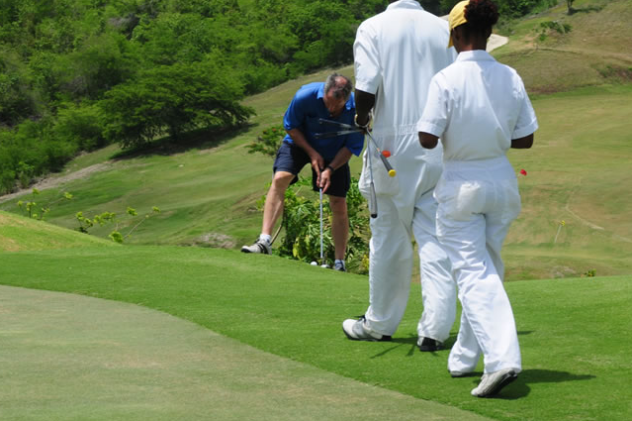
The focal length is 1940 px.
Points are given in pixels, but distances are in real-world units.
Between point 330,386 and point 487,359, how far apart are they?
84 cm

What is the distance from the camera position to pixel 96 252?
1030 inches

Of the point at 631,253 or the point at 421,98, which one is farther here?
the point at 631,253

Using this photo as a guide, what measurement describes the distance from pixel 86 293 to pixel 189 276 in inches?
108

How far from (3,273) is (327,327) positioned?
27.8 feet

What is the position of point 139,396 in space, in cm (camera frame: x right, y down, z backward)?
(-86, 91, -948)

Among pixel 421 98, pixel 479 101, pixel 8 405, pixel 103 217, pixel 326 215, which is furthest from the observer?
pixel 103 217

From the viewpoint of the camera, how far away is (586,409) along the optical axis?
8.98 meters

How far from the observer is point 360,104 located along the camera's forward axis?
1268 centimetres

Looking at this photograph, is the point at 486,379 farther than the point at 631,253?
No

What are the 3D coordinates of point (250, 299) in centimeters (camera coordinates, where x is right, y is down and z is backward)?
(-60, 82, -1779)

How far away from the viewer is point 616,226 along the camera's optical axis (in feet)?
211

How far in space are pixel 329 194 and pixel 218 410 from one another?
1171 centimetres

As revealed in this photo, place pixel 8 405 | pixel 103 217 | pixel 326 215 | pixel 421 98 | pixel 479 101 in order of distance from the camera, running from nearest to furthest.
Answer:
pixel 8 405
pixel 479 101
pixel 421 98
pixel 326 215
pixel 103 217

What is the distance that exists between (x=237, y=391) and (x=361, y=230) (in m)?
28.2

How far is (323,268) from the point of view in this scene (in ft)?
83.3

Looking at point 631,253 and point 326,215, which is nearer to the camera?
point 326,215

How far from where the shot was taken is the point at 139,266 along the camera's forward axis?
23.1 meters

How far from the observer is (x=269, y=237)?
20356 mm

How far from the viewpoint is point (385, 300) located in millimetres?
12929

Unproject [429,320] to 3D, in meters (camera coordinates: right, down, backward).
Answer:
(0.73, 0.70, -12.40)

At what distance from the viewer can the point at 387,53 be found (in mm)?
12728

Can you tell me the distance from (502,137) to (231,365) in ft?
6.93
